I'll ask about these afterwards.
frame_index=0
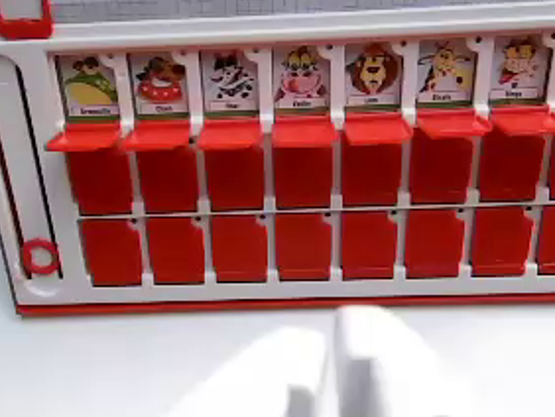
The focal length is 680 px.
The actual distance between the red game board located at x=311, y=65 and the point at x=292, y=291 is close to 11.3cm.
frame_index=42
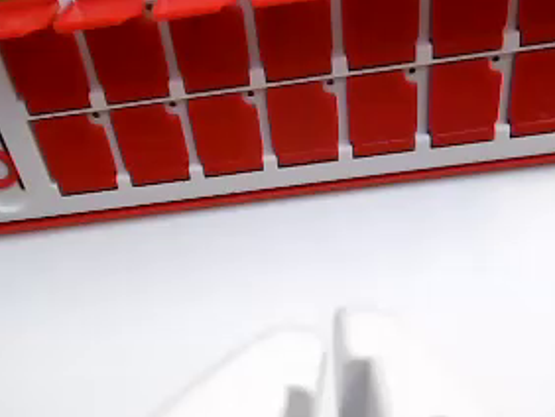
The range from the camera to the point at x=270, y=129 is 27.8cm.
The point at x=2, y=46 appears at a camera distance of 24.7cm.
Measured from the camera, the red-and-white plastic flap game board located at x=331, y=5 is 24.8cm away.
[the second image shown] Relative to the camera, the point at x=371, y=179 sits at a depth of 29.6cm.
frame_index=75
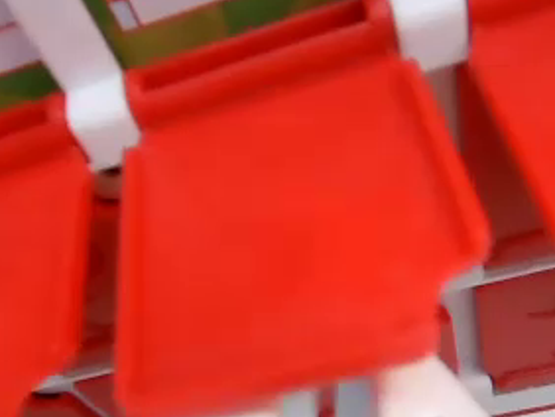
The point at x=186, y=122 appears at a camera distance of 6.4cm.
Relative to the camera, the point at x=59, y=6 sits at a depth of 6.2cm.
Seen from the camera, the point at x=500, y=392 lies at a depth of 10.5cm.
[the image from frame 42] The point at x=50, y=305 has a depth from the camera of 29.5cm.
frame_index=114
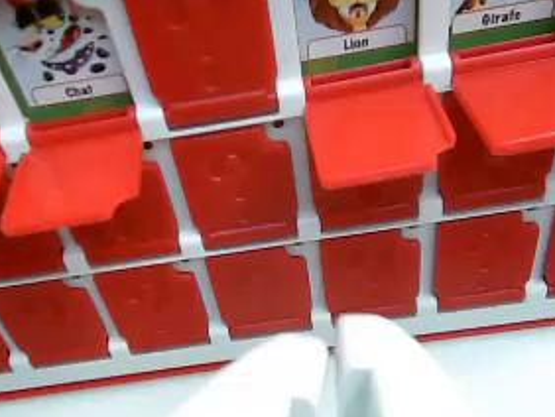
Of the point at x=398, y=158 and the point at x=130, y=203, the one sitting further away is the point at x=130, y=203.
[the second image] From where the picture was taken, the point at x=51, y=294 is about 29.6cm away.
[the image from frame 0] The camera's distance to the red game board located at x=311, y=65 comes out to 29.7cm.
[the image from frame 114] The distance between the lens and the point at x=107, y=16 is 13.6cm.
